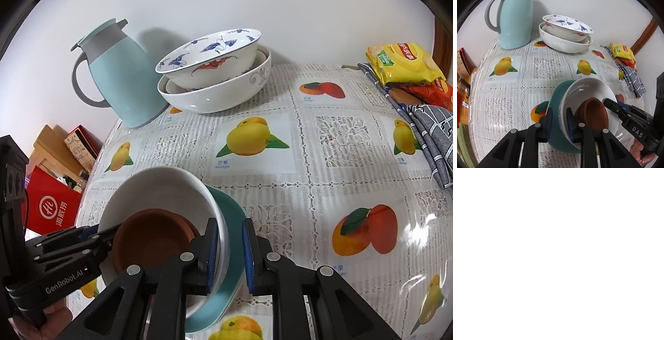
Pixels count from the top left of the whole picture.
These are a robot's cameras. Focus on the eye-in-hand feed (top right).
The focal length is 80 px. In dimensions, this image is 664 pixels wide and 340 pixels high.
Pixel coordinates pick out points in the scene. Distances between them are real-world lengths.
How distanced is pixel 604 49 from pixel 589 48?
0.15 metres

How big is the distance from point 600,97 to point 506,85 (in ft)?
0.68

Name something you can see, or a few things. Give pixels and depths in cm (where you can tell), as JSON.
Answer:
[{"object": "tablecloth", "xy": [546, 67], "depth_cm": 20.5}, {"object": "blue-patterned bowl", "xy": [567, 28], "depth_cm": 15.4}, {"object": "teal plate", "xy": [556, 98], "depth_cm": 12.6}, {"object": "large white bowl", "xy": [563, 42], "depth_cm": 18.1}, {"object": "grey checked cloth", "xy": [634, 80]}, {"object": "light blue jug", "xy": [515, 24]}]

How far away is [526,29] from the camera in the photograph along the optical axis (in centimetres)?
18.0

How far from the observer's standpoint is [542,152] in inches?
4.75

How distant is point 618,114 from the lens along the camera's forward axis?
0.11 meters

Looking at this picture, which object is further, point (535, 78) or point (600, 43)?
point (600, 43)

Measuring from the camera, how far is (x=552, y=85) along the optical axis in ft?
0.61

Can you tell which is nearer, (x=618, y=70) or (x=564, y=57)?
(x=564, y=57)

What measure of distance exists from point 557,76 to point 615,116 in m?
0.17

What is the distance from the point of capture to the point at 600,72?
0.26 m

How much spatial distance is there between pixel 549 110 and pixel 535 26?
364mm

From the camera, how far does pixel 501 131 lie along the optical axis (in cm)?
11.4

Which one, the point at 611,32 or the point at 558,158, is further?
the point at 611,32

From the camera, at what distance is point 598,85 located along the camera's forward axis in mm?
135

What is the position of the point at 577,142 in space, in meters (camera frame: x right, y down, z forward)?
(0.018, 0.050, 0.063)

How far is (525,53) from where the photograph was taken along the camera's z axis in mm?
209

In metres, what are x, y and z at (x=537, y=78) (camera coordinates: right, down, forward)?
(-0.052, -0.027, 0.184)
